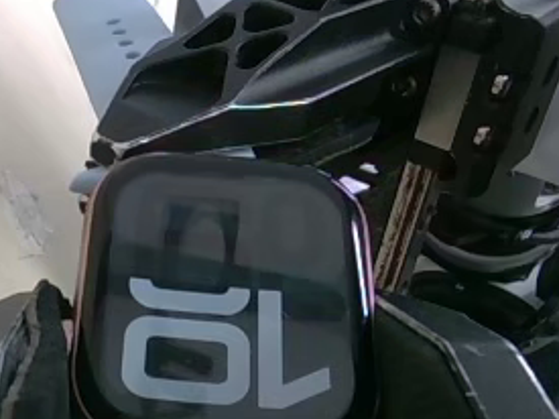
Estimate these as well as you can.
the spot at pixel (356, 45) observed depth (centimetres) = 13.5
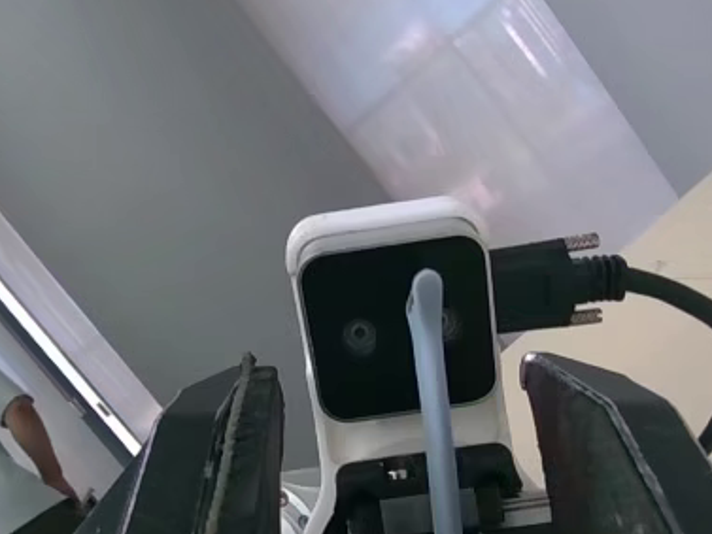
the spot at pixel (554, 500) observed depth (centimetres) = 8.8
